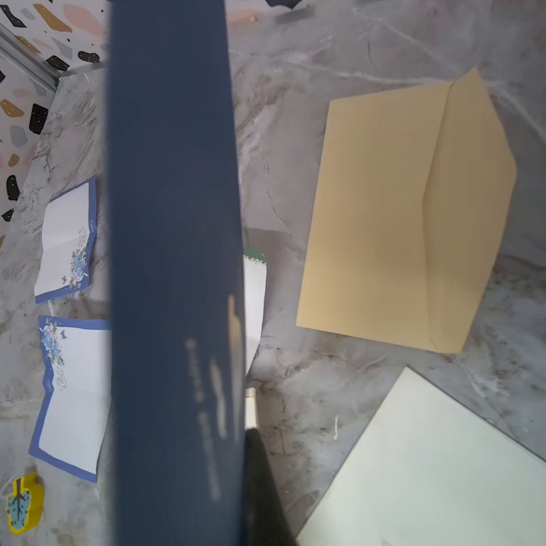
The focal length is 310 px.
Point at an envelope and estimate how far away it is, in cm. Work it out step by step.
Pixel: (418, 169)
Edge pixels: (391, 342), (431, 85)
Span in pixels = √((431 - 391)² + (342 - 85)²) = 260 px
True span ≈ 21.7 cm
Distance = focal length × true span / span in pixels = 310 × 21.7 / 260 = 25.9 cm
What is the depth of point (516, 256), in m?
0.220
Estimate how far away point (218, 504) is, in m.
0.065
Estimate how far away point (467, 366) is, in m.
0.218
